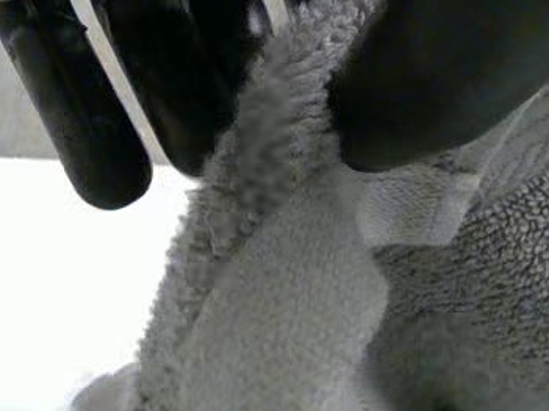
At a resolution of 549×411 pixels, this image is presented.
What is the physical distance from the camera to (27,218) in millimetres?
462

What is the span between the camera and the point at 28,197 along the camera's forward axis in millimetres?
503

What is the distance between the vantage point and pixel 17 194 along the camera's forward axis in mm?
507

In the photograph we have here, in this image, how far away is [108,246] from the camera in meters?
0.444

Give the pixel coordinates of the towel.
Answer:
(540, 313)

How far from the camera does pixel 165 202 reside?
1.809 ft

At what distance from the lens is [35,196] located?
0.510 m

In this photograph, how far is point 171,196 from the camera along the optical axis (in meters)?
0.571
